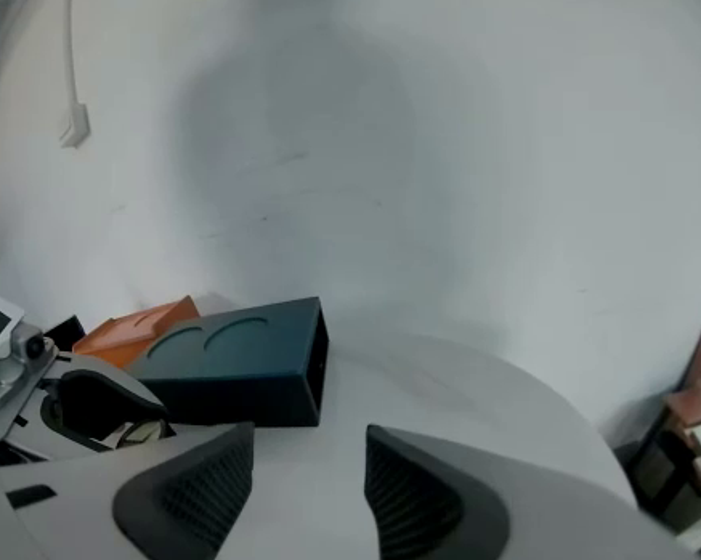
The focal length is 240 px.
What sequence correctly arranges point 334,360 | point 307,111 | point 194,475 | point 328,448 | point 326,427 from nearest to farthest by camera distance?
point 194,475, point 328,448, point 326,427, point 334,360, point 307,111

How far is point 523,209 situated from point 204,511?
0.493m

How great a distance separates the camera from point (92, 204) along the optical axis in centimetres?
40.7

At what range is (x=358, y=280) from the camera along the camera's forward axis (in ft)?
1.405

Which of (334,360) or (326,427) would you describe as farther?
(334,360)

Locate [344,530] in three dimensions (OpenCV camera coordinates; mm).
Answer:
(3, 158, 109)

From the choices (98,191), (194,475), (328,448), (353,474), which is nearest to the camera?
(194,475)

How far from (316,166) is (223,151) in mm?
167

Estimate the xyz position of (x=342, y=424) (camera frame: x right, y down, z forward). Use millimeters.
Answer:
(-4, 129, 197)

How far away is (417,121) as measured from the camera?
1.115 ft

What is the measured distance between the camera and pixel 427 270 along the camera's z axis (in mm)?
413

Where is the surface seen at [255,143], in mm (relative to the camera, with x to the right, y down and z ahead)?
(-147, -230, 363)

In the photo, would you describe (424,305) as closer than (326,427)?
No

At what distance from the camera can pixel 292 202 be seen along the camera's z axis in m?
0.394

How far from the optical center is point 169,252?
0.438 m

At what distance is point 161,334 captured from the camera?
0.304 meters

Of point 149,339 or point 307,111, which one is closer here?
point 149,339

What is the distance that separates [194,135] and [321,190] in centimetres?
25.7

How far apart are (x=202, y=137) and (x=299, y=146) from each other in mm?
181

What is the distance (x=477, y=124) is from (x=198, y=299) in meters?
0.610

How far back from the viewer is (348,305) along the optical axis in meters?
0.445

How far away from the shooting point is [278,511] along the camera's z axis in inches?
4.81

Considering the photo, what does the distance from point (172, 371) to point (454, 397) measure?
0.921 feet
